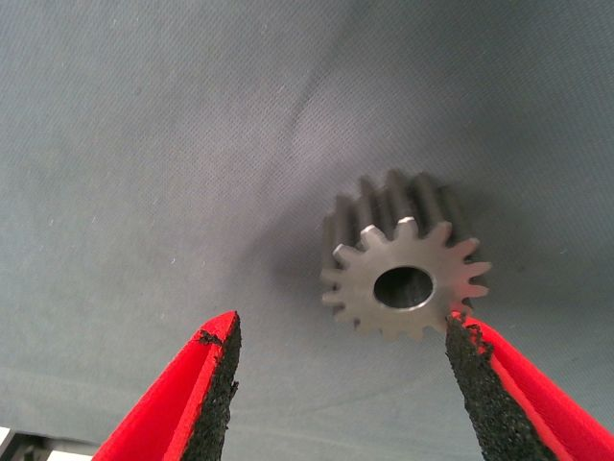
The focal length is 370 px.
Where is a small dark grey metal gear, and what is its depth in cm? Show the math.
Position in the image: (380, 234)
Edges: (323, 251), (475, 257)
Size in the image = √((475 - 323)² + (257 - 251)²) = 152 px
Physical size ≈ 3.5 cm
Distance from the camera = focal length · physical size / size in the image = 370 · 3.5 / 152 = 8.5 cm
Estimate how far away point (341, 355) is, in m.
0.144
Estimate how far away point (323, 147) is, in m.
0.096
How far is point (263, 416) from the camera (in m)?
0.173
